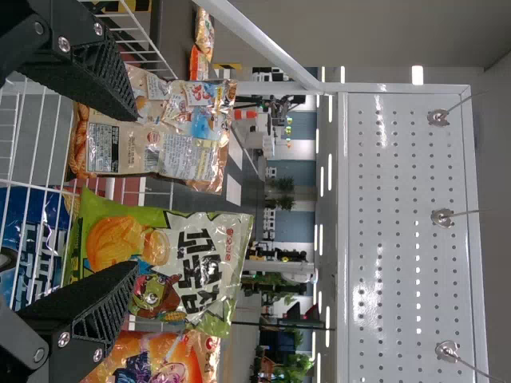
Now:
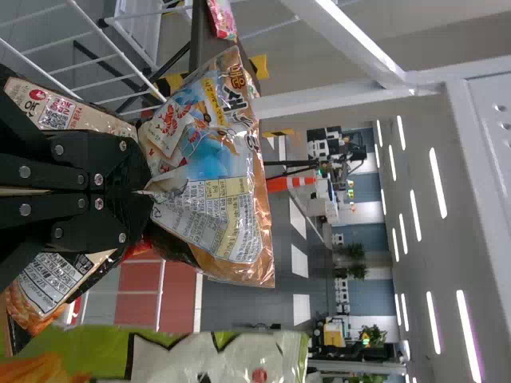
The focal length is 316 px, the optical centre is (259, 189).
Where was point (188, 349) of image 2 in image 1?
[196, 218]
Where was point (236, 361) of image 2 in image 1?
[219, 224]
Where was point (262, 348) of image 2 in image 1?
[231, 220]
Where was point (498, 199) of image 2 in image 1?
[348, 159]
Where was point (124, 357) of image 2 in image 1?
[165, 221]
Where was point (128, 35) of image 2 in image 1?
out of view
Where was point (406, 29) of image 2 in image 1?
out of view
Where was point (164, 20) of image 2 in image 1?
out of view
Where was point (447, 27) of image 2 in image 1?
out of view
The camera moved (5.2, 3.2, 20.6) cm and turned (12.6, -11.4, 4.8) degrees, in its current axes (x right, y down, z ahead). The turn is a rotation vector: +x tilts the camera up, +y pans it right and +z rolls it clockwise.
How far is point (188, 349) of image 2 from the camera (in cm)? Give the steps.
Same point in image 1: (196, 218)
Lens distortion: small
Corrected for the turn = (196, 218) rotated by (-12.6, 11.4, -4.8) degrees = (264, 292)
Parallax in x = 264 - 188 = 76 px
Pixels from centre = 264 - 259 = 5 px
Depth = (focal length * move right - pixels from centre * move ahead) / parallax = (316 * 5.2 - 5 * 20.6) / 76 = (1643.2 - 103) / 76 = 1540.2 / 76 = 20.3 cm
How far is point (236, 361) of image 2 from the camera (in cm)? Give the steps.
Same point in image 1: (219, 224)
Lens distortion: small
Corrected for the turn = (219, 224) rotated by (-12.6, 11.4, -4.8) degrees = (288, 298)
Parallax in y = 298 - 361 = -63 px
Pixels from centre = 298 - 189 = 109 px
Depth = (focal length * move down - pixels from centre * move ahead) / parallax = (316 * 3.2 - 109 * 20.6) / (-63) = (1011.2 - 2245.4) / (-63) = -1234.2 / (-63) = 19.6 cm
